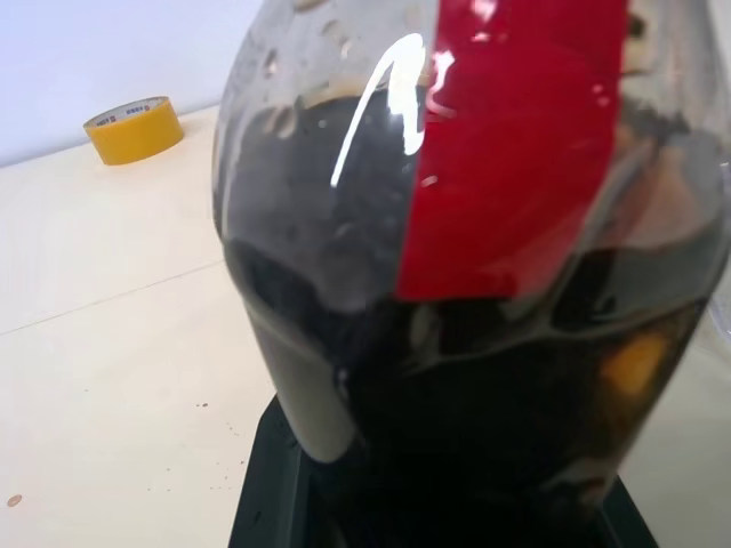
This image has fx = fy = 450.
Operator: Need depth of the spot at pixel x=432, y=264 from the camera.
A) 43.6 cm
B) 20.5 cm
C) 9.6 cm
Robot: C)
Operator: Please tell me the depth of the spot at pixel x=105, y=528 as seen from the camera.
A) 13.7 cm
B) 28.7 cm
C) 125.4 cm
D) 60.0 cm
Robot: A)
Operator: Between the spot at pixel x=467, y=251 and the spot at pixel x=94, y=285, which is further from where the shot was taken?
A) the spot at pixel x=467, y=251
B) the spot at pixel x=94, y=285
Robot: B)
